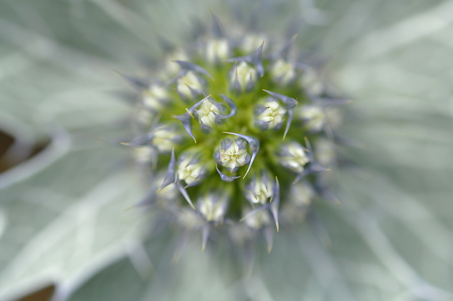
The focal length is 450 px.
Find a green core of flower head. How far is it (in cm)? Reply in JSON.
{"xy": [236, 127], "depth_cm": 4.9}
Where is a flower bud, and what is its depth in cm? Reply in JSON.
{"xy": [232, 154], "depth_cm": 4.5}
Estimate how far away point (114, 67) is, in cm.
6.5
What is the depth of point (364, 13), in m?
0.057
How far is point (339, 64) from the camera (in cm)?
6.4
